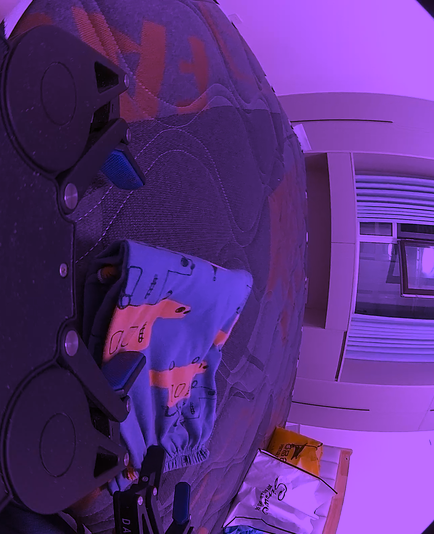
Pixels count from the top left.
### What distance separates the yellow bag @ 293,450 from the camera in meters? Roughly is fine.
0.80 metres

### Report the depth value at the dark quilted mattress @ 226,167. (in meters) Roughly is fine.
0.34 metres

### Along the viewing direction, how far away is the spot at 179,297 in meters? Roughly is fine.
0.17 metres

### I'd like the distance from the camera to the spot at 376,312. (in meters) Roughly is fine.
2.32 metres

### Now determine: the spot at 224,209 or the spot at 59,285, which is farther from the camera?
the spot at 224,209

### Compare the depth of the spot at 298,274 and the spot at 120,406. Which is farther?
the spot at 298,274

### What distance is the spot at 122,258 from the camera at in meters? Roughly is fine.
0.13 metres

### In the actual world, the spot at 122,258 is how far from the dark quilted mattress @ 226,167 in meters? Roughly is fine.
0.27 metres

